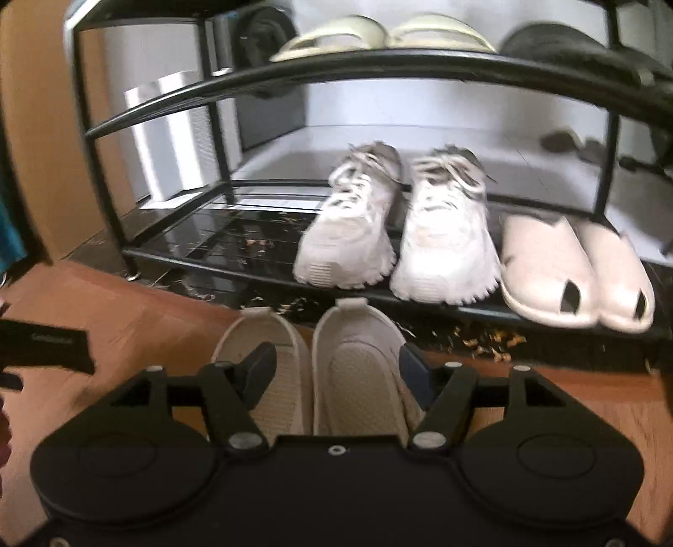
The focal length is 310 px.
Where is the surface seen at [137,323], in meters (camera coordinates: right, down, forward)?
(-0.280, 0.062, 0.371)

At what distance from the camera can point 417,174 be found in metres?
0.321

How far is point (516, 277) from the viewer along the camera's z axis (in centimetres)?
25.2

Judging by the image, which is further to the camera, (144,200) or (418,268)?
(144,200)

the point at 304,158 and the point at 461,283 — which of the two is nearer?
the point at 461,283

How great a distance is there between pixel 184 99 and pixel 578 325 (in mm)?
411

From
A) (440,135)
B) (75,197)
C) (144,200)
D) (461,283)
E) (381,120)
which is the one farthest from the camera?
(381,120)

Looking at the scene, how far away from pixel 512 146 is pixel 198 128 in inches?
45.16

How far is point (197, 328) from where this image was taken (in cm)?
35.7

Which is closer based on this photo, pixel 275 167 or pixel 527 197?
pixel 527 197

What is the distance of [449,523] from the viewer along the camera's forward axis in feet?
0.114

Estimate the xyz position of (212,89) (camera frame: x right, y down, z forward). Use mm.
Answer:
(-113, -170, 229)

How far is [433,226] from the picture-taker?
0.278 meters

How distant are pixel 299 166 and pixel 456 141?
65.5 centimetres

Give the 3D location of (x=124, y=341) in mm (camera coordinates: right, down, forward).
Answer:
(-285, 83, 342)

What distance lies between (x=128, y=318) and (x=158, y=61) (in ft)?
2.986

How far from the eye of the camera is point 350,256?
0.942ft

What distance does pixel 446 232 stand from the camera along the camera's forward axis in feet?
0.885

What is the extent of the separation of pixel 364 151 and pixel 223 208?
0.443 m

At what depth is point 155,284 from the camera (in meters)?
0.448

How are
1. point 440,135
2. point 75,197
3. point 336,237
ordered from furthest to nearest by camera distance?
point 440,135, point 75,197, point 336,237

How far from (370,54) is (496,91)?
1.462 m

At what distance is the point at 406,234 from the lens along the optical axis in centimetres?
29.8
